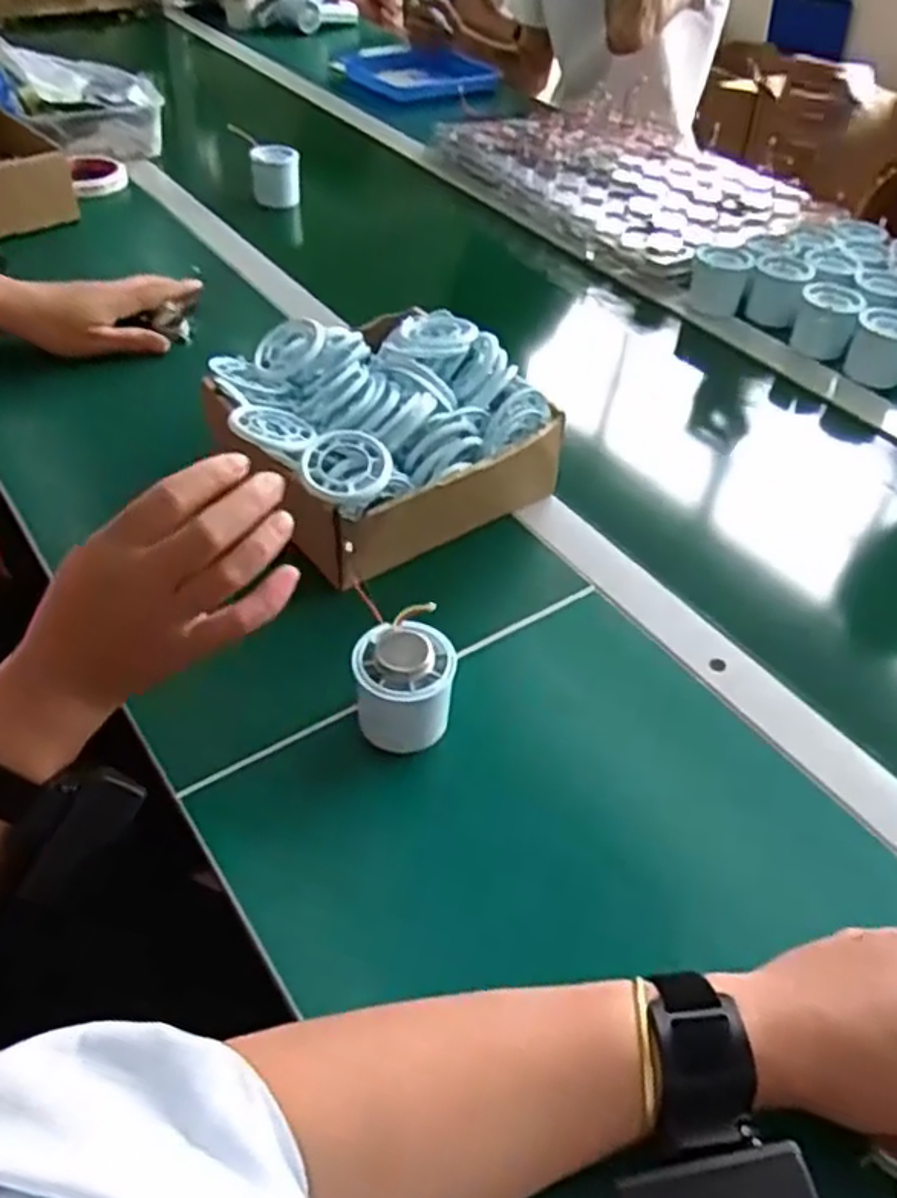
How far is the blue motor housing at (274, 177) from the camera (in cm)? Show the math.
Endpoints: (274, 144), (274, 210)
Physical span ≈ 7.8 cm
Apparent span = 210 − 144 = 66 px
Focal length ≈ 890 px
Depth = focal length × physical span ÷ apparent span = 890 × 7.8 ÷ 66 = 105.2 cm
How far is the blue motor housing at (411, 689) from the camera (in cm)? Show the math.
Endpoints: (413, 606), (413, 754)
Physical span ≈ 8.2 cm
Apparent span = 754 − 606 = 148 px
Depth = focal length × physical span ÷ apparent span = 890 × 8.2 ÷ 148 = 49.3 cm
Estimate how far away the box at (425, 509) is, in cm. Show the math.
Endpoints: (294, 545), (565, 419)
Physical span ≈ 21.3 cm
Apparent span = √((565 − 294)² + (545 − 419)²) = 299 px
Depth = focal length × physical span ÷ apparent span = 890 × 21.3 ÷ 299 = 63.4 cm
